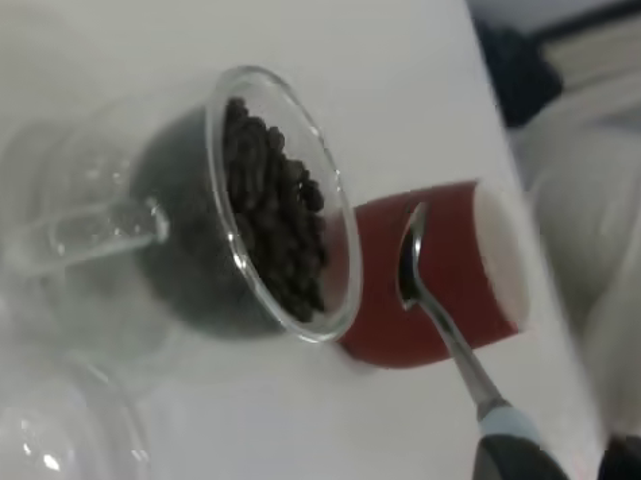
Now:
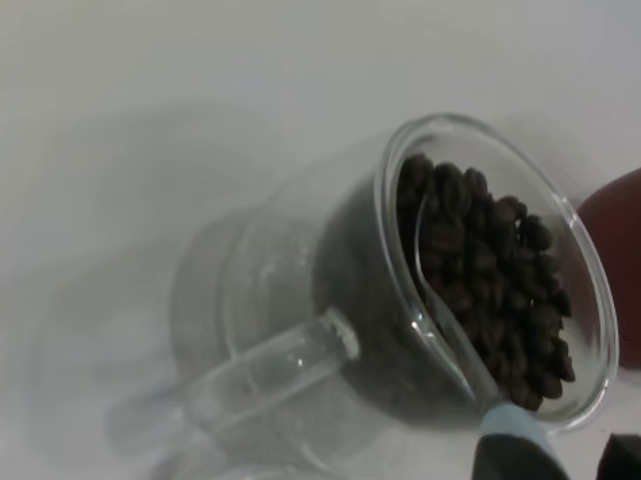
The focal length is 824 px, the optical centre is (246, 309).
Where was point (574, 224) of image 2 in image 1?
[342, 196]
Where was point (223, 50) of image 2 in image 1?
out of view
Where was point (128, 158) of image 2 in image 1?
out of view
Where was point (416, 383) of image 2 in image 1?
[208, 279]
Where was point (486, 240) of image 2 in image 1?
[278, 186]
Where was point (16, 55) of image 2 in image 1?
out of view
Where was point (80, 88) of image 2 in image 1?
out of view
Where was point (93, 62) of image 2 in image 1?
out of view
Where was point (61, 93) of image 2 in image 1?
out of view
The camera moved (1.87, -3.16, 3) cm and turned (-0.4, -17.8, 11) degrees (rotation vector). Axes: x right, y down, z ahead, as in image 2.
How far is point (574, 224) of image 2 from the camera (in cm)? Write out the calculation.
Same point in image 1: (342, 196)
Lens distortion: small
Corrected for the turn = (342, 196) rotated by (0.4, 17.8, -11) degrees = (592, 136)
Disparity in y = 136 - 224 = -88 px
Pixels from centre = 136 - 309 = -173 px
Depth = (focal length × move down - pixels from centre × move ahead) / disparity = (824 × (-3.16) - (-173) × 3) / (-88) = (-2603.84 - (-519)) / (-88) = -2084.84 / (-88) = 23.7 cm
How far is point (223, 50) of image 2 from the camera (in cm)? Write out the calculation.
Same point in image 1: out of view, so can't triangulate
Estimated depth ≈ 29.3 cm
